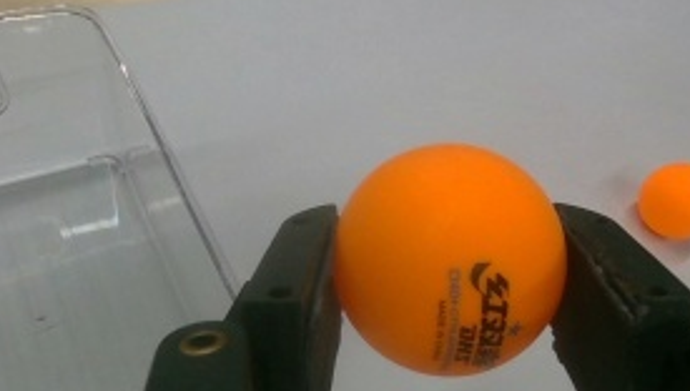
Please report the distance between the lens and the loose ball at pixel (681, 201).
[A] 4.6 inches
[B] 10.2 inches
B
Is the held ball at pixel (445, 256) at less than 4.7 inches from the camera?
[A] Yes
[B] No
A
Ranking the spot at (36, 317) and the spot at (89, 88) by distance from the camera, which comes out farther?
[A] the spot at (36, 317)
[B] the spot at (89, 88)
B
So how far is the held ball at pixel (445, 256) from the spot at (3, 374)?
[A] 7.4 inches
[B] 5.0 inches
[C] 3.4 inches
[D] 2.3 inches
A
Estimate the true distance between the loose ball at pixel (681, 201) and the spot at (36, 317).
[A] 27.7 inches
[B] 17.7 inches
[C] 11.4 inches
C
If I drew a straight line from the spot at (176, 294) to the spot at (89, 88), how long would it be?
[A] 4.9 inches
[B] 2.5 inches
A
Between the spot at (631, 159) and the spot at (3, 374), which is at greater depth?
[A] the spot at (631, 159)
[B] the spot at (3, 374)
A
